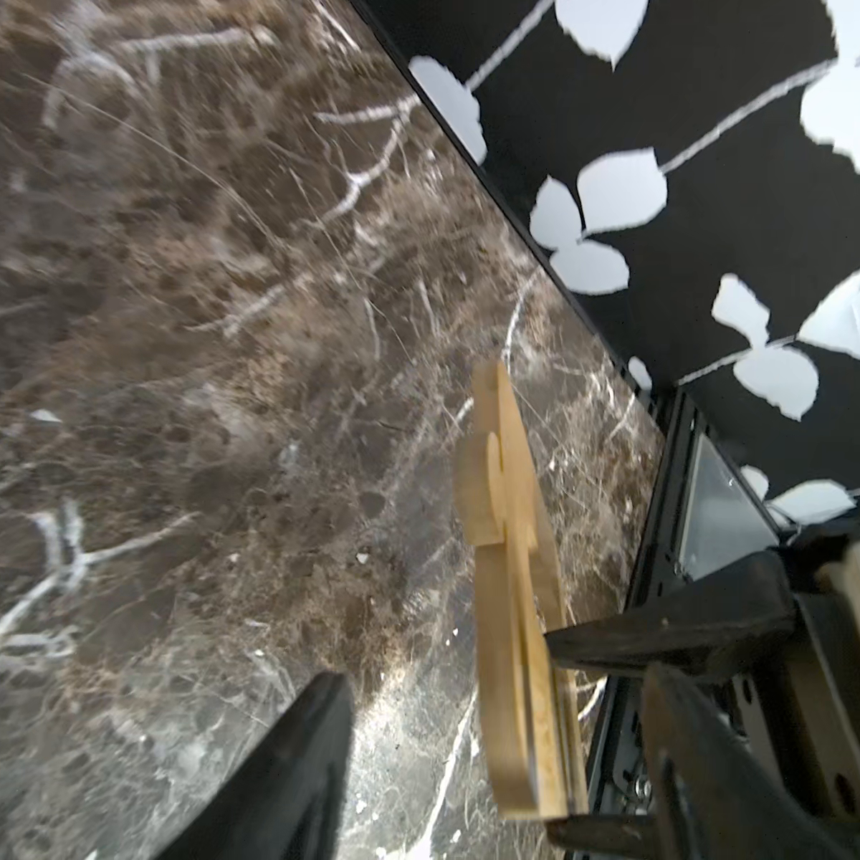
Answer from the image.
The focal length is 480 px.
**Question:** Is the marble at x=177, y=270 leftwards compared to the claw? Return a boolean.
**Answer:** True

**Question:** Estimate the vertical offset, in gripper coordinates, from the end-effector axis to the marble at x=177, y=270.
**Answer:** Up: 37 mm.

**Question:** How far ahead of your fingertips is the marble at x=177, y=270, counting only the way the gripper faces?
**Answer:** 199 mm.

